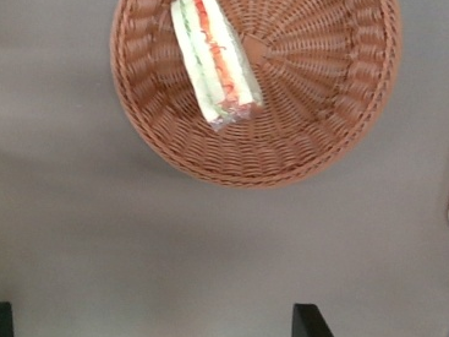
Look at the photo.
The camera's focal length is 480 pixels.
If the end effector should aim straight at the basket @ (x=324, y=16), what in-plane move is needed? 156 mm to the right / 144 mm up.
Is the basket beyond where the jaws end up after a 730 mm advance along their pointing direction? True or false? False.
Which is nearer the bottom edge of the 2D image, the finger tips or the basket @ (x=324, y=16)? The finger tips.
